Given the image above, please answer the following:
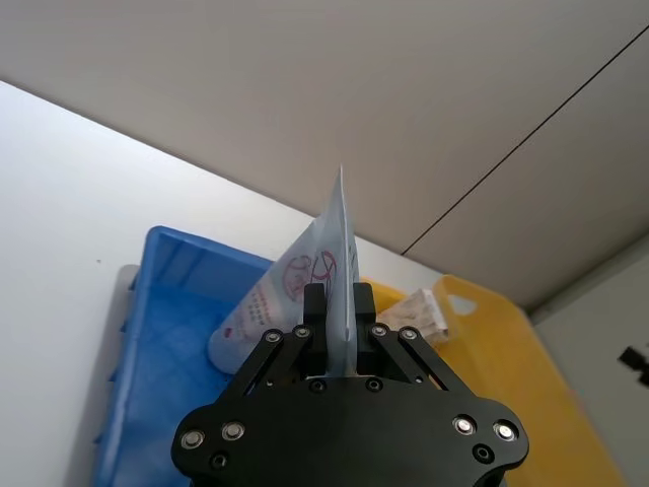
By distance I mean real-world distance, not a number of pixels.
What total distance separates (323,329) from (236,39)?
44.3 cm

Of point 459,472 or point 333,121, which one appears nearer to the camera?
point 459,472

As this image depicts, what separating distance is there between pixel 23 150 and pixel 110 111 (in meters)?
0.138

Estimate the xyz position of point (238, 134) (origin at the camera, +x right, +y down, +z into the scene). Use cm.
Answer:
(-12.2, -15.8, 57.4)

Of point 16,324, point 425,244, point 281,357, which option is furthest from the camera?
point 425,244

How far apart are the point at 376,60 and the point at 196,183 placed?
0.300m

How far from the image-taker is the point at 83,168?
43.8cm

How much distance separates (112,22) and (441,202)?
0.585m

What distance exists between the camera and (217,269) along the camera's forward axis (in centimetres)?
43.4

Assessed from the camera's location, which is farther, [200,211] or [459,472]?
[200,211]

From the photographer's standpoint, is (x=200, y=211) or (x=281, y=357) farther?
(x=200, y=211)

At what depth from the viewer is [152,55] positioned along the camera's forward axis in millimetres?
475

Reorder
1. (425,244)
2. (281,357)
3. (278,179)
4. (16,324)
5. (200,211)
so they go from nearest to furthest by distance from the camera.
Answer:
1. (281,357)
2. (16,324)
3. (200,211)
4. (278,179)
5. (425,244)

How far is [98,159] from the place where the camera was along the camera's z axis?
1.514ft

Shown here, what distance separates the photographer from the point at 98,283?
0.372 meters

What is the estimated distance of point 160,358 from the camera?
378 millimetres

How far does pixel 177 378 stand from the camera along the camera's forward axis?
37.9 centimetres

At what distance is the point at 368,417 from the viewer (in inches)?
4.33

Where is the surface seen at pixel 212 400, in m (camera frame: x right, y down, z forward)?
(-0.109, 0.152, 0.389)

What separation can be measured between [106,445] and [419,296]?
422 mm

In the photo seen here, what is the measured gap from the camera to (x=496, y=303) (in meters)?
0.600

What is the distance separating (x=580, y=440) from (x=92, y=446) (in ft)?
1.799

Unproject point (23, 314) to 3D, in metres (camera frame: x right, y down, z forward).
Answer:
(-0.240, 0.056, 0.317)
